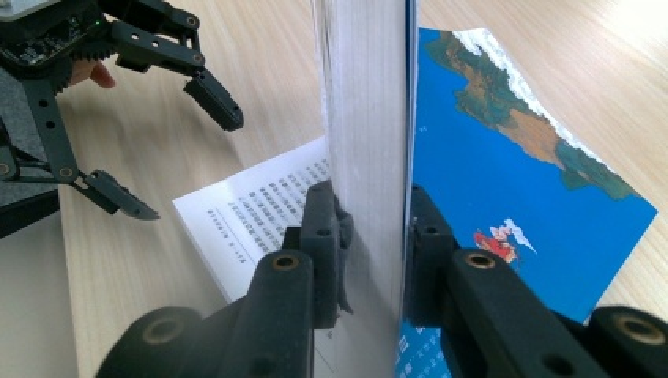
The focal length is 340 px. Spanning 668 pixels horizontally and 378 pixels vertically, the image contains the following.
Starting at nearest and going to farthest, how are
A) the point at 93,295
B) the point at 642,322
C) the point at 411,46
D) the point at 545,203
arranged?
the point at 642,322 → the point at 411,46 → the point at 93,295 → the point at 545,203

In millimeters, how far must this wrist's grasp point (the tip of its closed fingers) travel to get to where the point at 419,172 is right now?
148

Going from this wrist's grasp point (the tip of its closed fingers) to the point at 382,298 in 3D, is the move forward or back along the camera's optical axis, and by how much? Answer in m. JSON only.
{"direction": "back", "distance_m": 0.022}

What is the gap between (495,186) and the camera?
0.815ft

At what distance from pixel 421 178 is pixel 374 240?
0.169 metres

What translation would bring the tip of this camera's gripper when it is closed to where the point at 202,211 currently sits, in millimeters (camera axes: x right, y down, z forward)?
(-97, 9, 117)

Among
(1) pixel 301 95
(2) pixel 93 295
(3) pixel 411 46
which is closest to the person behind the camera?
(3) pixel 411 46

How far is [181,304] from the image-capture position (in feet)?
0.673

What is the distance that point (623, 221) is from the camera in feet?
0.785

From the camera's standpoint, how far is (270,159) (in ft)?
0.822

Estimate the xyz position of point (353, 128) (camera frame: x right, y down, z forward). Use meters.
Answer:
(0.005, -0.015, 0.083)

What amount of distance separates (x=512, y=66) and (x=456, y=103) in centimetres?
7.7

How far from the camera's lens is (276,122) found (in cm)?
26.6

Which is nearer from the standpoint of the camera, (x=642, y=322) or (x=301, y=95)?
(x=642, y=322)

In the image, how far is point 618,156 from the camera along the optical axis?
26.9 cm

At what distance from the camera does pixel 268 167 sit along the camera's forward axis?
0.813 ft

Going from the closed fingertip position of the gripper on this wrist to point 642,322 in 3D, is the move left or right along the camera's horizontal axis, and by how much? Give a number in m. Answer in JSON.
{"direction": "right", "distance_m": 0.041}

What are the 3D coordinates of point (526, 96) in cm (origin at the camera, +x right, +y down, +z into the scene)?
(16.5, -7.8, 29.0)

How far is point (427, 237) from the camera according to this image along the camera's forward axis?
0.253 feet

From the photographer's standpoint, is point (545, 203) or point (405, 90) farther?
point (545, 203)

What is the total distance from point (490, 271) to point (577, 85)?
0.317 m

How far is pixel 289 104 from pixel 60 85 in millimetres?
147

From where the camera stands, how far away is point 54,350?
0.262 m

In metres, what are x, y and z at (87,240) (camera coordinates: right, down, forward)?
(-0.158, 0.033, 0.218)

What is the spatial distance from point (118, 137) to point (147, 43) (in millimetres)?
96

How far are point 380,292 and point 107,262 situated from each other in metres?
0.198

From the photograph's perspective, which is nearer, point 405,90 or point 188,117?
point 405,90
